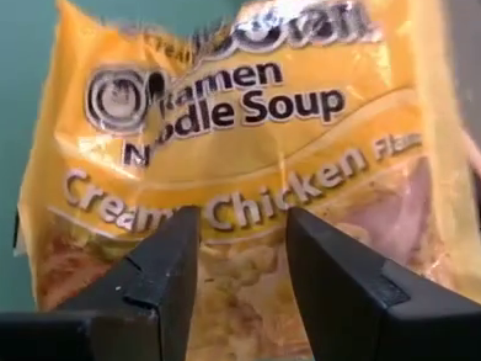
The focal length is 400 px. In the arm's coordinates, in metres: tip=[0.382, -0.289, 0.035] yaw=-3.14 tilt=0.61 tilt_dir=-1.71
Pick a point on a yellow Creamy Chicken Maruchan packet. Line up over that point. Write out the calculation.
Yellow Creamy Chicken Maruchan packet: pixel (239, 127)
Going straight down, the gripper lands at: (253, 231)
Offset right in the picture: about -0.005 m
Offset up in the picture: about 0.026 m
Picture right, in the arm's axes = (cos(yaw), sin(yaw)) = (cos(-3.14), sin(-3.14)) = (-1.000, -0.002)
Picture up, in the arm's axes = (-sin(yaw), cos(yaw)) = (0.002, -1.000)
Move = offset right * picture right + offset up * picture up = -0.005 * (-1.000, -0.002) + 0.026 * (0.002, -1.000) = (0.005, -0.026) m
Goal = tip + move = (0.382, -0.289) + (0.005, -0.026) = (0.387, -0.315) m
Length of the move = sqrt(0.005^2 + (-0.026)^2) = 0.026 m
Already lined up (within 0.02 m)? 0.026 >= 0.02, so no
